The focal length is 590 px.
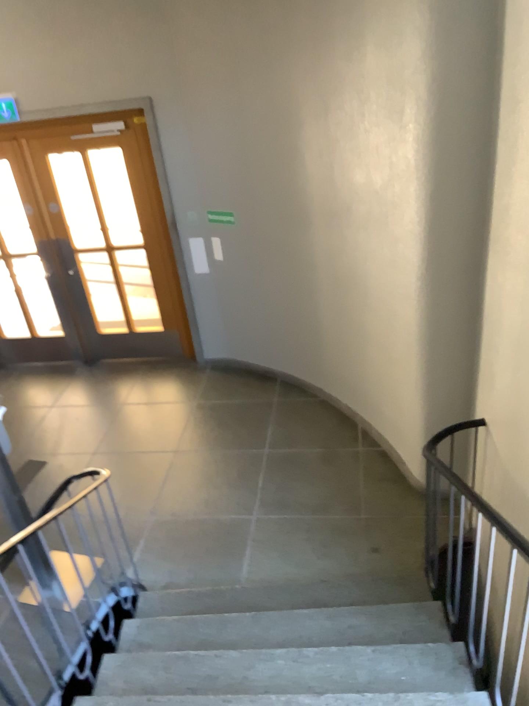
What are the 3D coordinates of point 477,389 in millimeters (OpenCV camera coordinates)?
(1215, 248, 3354)

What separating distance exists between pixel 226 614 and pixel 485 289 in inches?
85.9

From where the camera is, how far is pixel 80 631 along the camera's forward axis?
11.1 feet

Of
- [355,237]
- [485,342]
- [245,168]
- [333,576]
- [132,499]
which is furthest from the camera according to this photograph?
[245,168]

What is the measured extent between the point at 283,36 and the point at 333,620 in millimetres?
3481

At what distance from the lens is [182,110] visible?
4.84 metres

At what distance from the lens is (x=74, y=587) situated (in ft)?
8.37

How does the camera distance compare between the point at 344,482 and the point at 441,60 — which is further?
the point at 344,482

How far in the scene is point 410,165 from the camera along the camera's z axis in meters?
3.12

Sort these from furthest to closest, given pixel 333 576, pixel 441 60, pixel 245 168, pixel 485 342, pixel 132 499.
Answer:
pixel 245 168 → pixel 132 499 → pixel 333 576 → pixel 485 342 → pixel 441 60

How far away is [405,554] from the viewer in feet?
11.5

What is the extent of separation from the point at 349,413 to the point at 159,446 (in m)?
1.57

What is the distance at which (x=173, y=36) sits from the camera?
453 cm

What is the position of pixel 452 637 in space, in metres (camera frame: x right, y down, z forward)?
(0.85, 1.32, 2.66)

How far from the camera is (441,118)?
9.28 feet

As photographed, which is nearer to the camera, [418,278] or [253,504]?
[418,278]

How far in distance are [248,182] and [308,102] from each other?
0.98 m

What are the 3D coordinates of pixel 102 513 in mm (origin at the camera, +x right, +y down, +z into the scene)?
(-1118, 1160, 4082)

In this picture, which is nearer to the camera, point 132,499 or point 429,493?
point 429,493

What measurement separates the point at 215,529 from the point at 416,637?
64.5 inches

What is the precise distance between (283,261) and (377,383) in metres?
1.27

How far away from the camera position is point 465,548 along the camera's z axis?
2.48 meters

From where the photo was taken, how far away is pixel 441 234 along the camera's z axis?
3092mm
